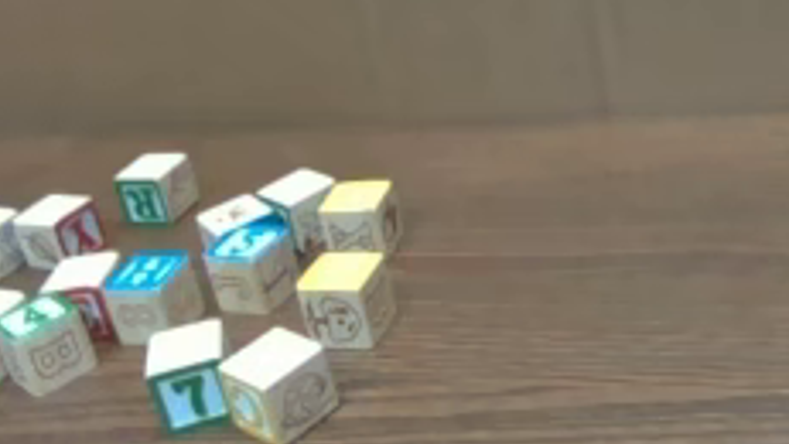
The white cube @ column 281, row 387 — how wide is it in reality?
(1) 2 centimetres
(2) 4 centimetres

2

